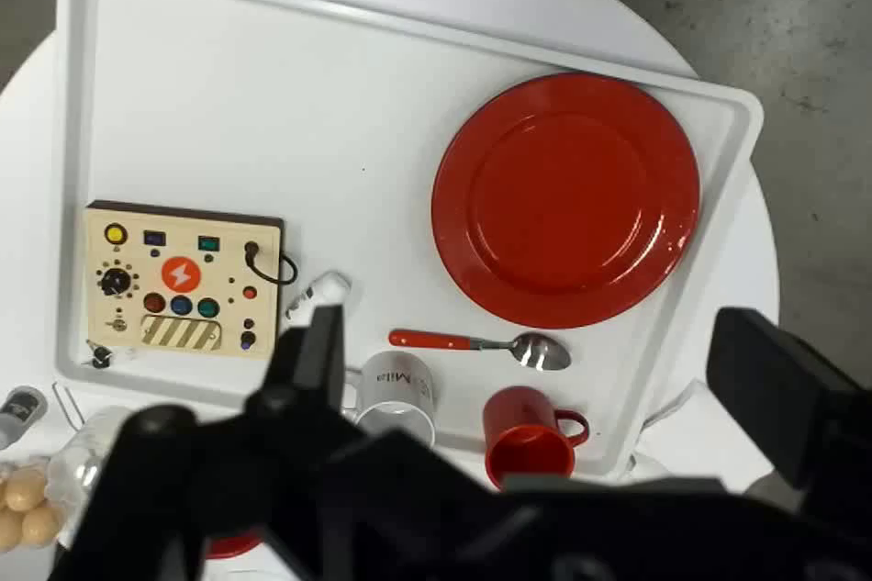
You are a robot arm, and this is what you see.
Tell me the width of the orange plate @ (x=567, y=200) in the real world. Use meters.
It's about 0.259m across.

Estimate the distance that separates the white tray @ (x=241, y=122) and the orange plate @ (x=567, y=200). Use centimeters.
approx 32.7cm

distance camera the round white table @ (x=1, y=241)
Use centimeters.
It's roughly 70.5cm from the lens.

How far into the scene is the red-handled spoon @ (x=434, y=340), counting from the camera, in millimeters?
It's roughly 724mm from the lens.

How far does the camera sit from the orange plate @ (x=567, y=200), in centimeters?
That's 66.4cm.

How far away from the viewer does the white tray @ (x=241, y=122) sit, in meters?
0.652m.

